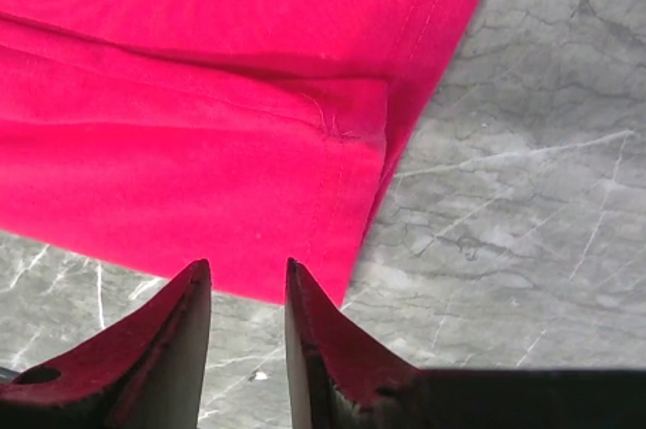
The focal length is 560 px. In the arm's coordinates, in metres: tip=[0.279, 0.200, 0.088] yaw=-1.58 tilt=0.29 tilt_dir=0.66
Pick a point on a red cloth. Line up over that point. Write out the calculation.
Red cloth: pixel (151, 68)
Where the gripper would land: (287, 147)
Offset right in the image ~ -0.047 m
Offset up in the image ~ 0.027 m
Image right, in the arm's axes = (cos(yaw), sin(yaw)) = (cos(-1.58), sin(-1.58)) = (-0.009, -1.000)
Image up, in the arm's axes = (-sin(yaw), cos(yaw)) = (1.000, -0.009)
Move = offset right * image right + offset up * image up = -0.047 * (-0.009, -1.000) + 0.027 * (1.000, -0.009) = (0.027, 0.047) m
Goal = tip + move = (0.279, 0.200) + (0.027, 0.047) = (0.306, 0.247) m
Length of the move = sqrt(0.027**2 + 0.047**2) = 0.054 m
Lined up already (within 0.02 m)? 0.054 >= 0.02, so no
